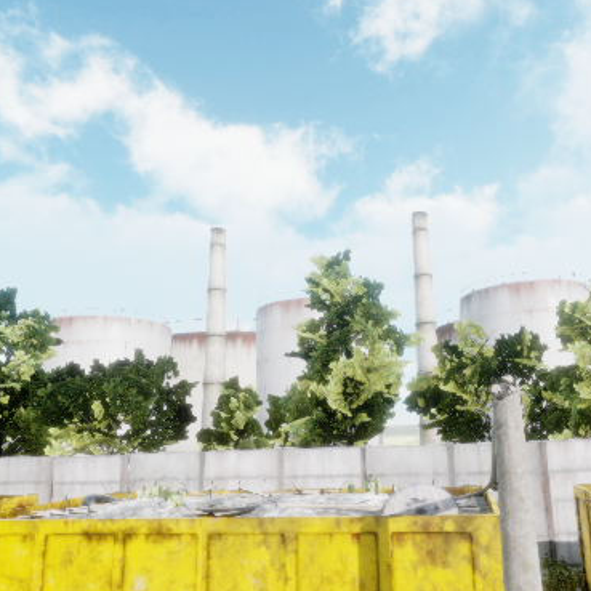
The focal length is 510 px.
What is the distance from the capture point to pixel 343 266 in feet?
66.5

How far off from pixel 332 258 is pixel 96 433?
12354 millimetres

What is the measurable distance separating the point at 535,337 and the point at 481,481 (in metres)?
8.38

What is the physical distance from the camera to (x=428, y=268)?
1917 inches

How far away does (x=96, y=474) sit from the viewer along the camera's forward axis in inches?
762

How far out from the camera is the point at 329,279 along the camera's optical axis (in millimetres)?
20585

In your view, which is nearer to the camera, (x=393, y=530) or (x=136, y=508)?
(x=393, y=530)

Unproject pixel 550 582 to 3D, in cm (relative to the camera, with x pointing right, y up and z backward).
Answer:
(648, -731, -1178)

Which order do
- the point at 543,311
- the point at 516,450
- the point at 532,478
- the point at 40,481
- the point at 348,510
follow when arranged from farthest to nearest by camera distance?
the point at 543,311 → the point at 40,481 → the point at 532,478 → the point at 348,510 → the point at 516,450

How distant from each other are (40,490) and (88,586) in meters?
10.6

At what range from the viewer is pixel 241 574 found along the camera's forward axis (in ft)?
32.6

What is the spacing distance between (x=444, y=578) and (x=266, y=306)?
44.8m

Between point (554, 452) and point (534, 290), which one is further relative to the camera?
point (534, 290)

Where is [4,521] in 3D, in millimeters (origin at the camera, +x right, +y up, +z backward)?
(-6115, -4906, -11729)

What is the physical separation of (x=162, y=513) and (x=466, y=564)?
22.4 ft

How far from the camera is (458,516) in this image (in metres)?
8.91

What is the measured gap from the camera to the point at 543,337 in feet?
141

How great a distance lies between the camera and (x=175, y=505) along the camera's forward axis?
1209 cm

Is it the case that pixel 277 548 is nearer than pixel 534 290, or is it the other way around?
pixel 277 548

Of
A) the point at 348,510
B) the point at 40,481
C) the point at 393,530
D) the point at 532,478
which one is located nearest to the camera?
the point at 393,530

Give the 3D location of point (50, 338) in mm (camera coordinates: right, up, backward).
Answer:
(-11278, -2198, -26107)

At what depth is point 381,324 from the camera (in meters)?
20.0

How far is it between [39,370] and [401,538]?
22.5 m
